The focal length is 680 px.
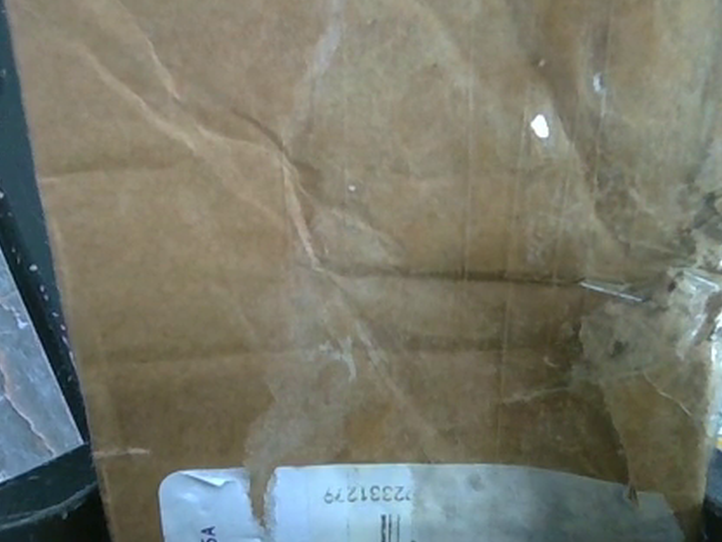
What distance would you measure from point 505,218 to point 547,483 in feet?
0.102

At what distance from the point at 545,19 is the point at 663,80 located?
1.2 centimetres

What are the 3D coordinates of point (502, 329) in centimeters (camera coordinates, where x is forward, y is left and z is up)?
(6.9, -1.5, -0.6)

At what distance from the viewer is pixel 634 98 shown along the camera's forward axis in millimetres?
62

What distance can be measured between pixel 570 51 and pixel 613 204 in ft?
0.049

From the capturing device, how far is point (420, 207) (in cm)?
6.6

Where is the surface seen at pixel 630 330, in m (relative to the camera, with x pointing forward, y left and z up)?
(0.069, -0.028, -0.006)

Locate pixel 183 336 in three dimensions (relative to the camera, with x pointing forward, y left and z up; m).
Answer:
(0.071, 0.018, -0.007)

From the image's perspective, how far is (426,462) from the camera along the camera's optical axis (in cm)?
7.4

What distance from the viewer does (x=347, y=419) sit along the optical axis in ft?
0.239

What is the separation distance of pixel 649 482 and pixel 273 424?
0.042 metres

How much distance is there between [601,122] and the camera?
0.063 meters

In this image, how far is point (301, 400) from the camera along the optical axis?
0.072 meters

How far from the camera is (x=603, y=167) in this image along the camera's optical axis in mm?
64

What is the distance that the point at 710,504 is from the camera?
7.3 cm

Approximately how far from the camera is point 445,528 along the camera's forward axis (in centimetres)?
7.7
